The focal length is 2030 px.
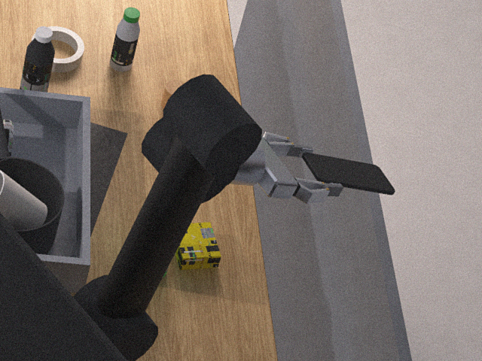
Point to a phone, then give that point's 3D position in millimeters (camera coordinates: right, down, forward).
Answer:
(348, 173), at (174, -12, 3277)

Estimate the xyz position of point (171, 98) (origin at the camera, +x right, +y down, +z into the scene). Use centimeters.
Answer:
(-10.1, -11.8, 292.7)

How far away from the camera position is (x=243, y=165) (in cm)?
310.7

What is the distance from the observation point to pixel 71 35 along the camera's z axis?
3.835 metres

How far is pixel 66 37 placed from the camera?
3.843 meters

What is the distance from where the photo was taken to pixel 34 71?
3.675 meters

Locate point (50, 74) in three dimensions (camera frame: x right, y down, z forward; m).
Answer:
(-0.349, -0.193, 3.701)

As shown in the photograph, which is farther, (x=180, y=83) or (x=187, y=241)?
(x=180, y=83)

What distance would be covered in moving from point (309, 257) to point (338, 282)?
0.218 meters

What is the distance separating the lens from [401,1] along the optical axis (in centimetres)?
540.0

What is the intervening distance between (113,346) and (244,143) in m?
0.358

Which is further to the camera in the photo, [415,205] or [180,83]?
[415,205]

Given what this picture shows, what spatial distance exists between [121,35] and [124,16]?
0.130 ft

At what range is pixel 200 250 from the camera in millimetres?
3520

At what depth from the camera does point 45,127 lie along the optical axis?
3685mm

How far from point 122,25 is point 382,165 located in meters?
1.348

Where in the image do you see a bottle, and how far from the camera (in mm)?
(126,40), 3774 mm

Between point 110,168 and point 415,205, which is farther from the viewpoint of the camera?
point 415,205

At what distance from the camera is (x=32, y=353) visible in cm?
299.0
